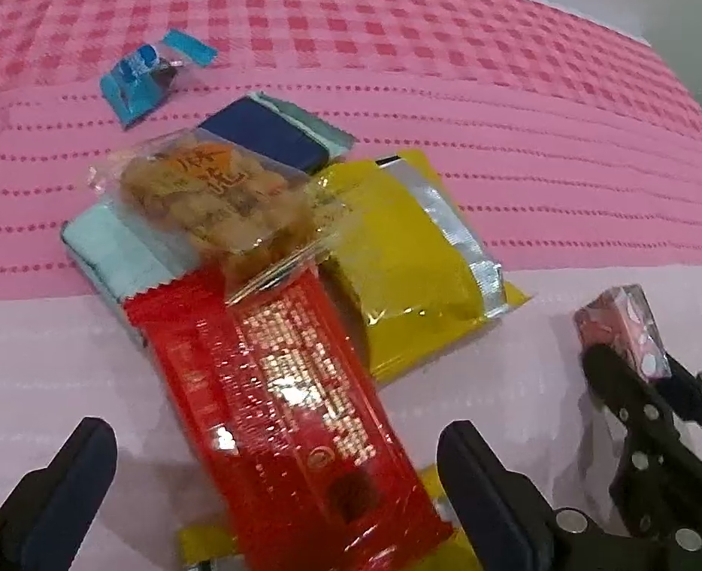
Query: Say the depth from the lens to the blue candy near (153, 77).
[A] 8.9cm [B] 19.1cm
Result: B
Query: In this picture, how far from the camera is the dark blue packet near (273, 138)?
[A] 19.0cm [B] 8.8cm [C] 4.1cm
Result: A
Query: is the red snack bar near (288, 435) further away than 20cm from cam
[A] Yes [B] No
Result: B
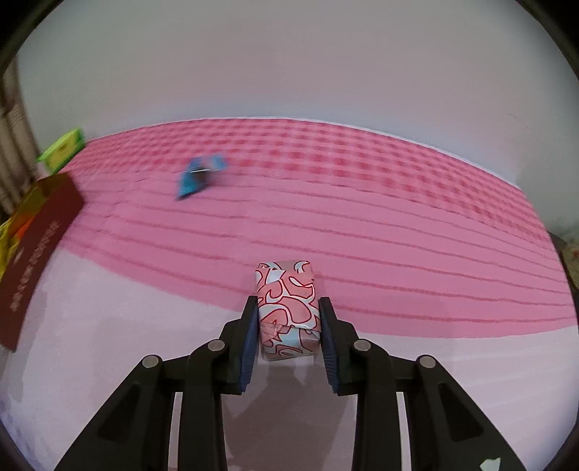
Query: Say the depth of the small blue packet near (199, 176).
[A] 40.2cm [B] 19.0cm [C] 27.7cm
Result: B
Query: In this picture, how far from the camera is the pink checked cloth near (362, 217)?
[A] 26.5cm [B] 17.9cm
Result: B
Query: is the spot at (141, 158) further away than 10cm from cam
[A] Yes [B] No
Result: A
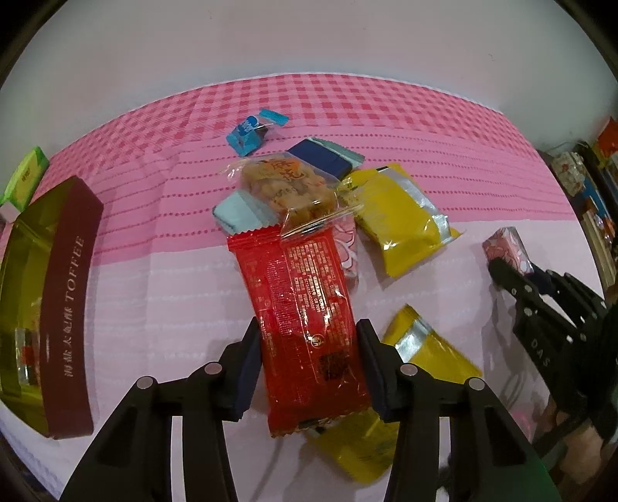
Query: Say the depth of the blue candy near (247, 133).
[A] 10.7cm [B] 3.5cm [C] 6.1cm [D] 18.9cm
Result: D
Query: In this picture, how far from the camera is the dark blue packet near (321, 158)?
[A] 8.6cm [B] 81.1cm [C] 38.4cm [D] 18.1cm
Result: D
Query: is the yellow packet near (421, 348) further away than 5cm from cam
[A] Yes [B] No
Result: A
